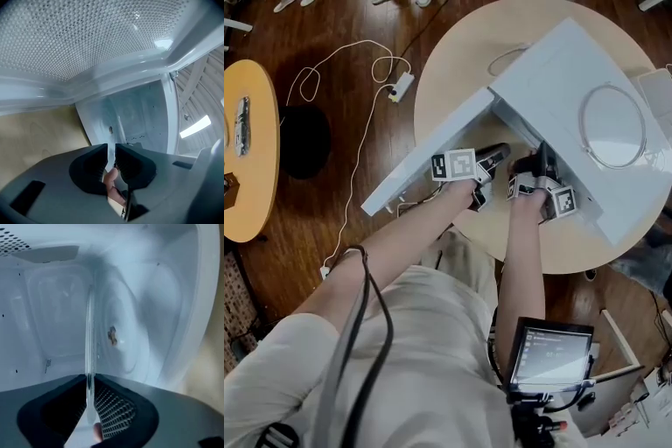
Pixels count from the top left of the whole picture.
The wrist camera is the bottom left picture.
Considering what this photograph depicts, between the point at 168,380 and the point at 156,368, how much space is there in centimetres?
1.5

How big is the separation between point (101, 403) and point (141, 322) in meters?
0.093

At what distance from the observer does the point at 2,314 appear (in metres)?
0.138

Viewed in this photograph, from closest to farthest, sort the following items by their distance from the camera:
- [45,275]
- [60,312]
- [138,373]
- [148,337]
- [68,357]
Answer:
[148,337] < [138,373] < [45,275] < [60,312] < [68,357]

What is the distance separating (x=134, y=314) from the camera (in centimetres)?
13.3

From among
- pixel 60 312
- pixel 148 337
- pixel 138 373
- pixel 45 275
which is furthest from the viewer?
pixel 60 312

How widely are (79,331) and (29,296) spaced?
17.2 centimetres

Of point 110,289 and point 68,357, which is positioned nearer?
point 110,289

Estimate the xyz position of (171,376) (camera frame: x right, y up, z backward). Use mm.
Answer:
(53, -37, -95)

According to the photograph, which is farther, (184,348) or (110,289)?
(110,289)

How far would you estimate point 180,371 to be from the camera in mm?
97

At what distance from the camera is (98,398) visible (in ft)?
0.349

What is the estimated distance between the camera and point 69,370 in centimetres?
31.9

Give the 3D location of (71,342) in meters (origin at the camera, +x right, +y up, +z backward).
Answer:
(-0.123, -0.021, -0.330)

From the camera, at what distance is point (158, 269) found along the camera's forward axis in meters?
0.078

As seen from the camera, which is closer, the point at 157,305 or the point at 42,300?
the point at 157,305

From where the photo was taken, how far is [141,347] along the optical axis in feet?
0.440

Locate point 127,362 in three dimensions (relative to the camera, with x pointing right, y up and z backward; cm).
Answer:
(2.6, -4.4, -19.1)

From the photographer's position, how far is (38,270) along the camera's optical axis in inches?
7.59

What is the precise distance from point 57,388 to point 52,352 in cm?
28.3

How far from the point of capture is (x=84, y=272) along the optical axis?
233 mm

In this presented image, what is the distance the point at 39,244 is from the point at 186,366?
16.6cm

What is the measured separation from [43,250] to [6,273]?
0.134 metres
